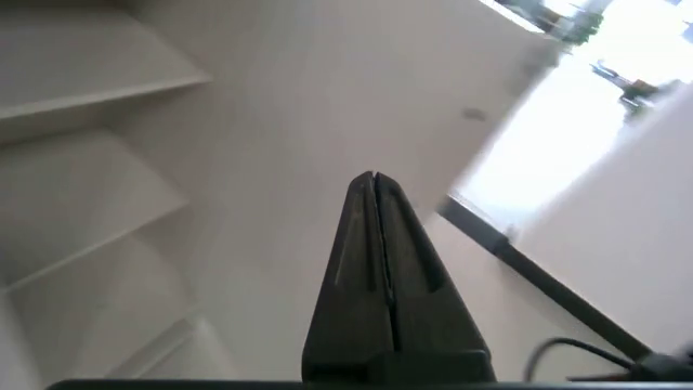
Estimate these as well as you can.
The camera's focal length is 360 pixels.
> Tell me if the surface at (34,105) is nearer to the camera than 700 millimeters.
yep
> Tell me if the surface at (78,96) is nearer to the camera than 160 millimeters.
nope
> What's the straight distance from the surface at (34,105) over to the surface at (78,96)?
1.4 inches
